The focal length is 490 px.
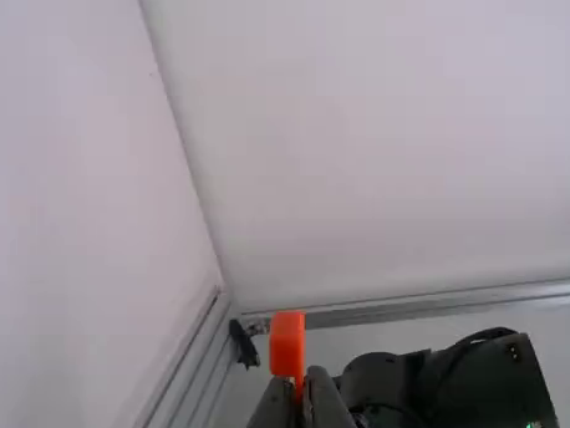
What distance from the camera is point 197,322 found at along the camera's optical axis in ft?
2.810

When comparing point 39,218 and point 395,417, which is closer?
point 395,417

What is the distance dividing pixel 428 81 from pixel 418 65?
0.104 ft

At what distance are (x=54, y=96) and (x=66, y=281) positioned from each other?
22.1 cm

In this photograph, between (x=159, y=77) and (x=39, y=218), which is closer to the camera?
(x=39, y=218)

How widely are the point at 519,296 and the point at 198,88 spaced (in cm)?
69.0

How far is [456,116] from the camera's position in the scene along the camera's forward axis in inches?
32.22

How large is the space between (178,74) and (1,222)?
48.3 centimetres

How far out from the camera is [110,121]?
0.693 m

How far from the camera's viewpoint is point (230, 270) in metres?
0.999

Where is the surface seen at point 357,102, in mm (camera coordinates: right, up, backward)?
(126, 192, -840)

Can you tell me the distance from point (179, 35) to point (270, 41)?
16.2 centimetres

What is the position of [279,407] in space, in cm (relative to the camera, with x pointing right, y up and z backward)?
(-0.1, -3.0, -7.5)

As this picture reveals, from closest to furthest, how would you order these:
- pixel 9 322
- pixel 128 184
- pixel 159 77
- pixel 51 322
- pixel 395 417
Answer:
1. pixel 395 417
2. pixel 9 322
3. pixel 51 322
4. pixel 128 184
5. pixel 159 77

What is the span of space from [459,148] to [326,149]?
23.2 centimetres

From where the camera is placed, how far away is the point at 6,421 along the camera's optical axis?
44.6 cm

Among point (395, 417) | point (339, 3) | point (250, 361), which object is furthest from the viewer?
point (250, 361)

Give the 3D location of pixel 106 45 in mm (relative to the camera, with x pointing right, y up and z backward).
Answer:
(-260, 245, -713)

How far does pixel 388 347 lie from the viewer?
940 mm

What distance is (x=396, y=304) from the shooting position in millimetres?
924

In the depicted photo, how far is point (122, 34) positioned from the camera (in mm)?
763

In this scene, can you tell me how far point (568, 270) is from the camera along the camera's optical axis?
88.3 cm
